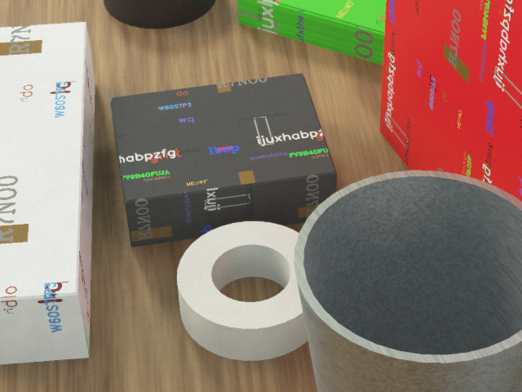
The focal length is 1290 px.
ok so the box @ (220, 158) and the surface at (500, 285), which one is further away from the camera in this shot
Format: JSON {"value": "box @ (220, 158)"}
Which one is farther, camera-wise: the surface at (320, 316) or the surface at (11, 0)? Format: JSON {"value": "surface at (11, 0)"}
Is the surface at (466, 184) nearer the camera than the surface at (232, 380) is? Format: JSON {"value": true}
